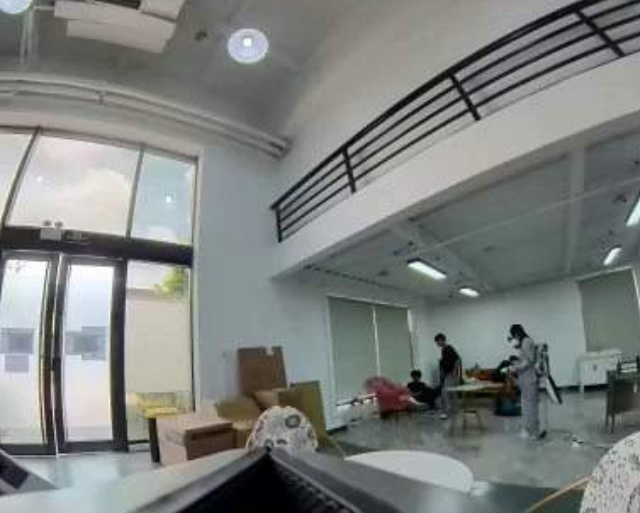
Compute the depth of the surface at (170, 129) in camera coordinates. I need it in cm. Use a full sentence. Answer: The surface at (170, 129) lies at roughly 349.6 cm from the camera.
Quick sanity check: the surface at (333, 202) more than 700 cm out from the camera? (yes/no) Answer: no
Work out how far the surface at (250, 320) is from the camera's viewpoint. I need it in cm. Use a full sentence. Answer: The surface at (250, 320) appears at a camera distance of 331.0 cm.
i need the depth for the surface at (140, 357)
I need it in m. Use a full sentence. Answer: The surface at (140, 357) lies at roughly 2.393 m from the camera.
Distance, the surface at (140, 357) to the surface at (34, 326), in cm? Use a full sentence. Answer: The actual distance between the surface at (140, 357) and the surface at (34, 326) is close to 130.5 cm.
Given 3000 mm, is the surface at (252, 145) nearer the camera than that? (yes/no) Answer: no
